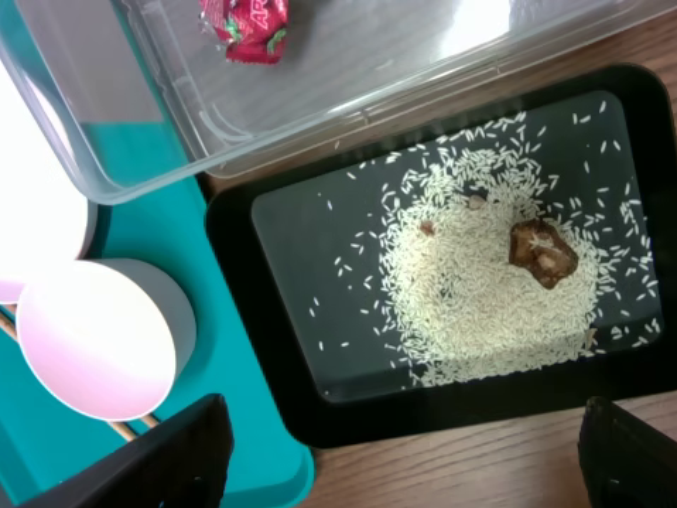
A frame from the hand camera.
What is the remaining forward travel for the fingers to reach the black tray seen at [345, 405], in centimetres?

19.6 cm.

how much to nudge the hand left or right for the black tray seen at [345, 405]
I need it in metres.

0.045 m to the left.

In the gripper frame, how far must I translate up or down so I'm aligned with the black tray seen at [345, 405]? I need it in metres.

0.178 m down.

